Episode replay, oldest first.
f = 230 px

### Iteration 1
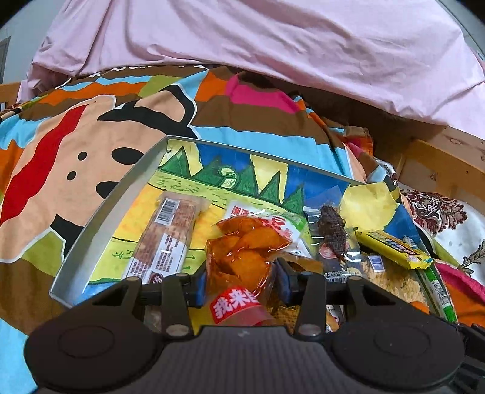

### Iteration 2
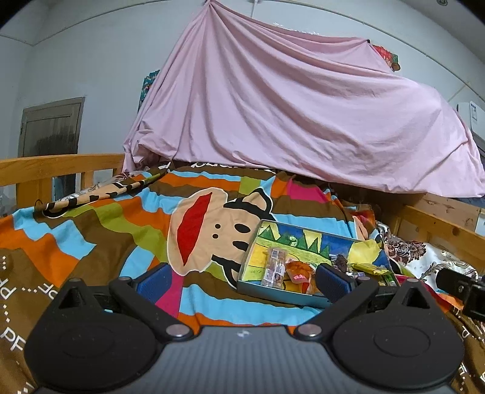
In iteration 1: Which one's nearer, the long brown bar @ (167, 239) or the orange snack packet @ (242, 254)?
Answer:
The orange snack packet.
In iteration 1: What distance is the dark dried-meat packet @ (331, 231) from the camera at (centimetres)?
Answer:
Around 22.2 cm.
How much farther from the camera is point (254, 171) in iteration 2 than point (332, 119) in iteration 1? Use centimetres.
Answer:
23.4 cm.
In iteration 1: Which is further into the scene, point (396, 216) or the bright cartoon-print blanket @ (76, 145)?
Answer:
Point (396, 216).
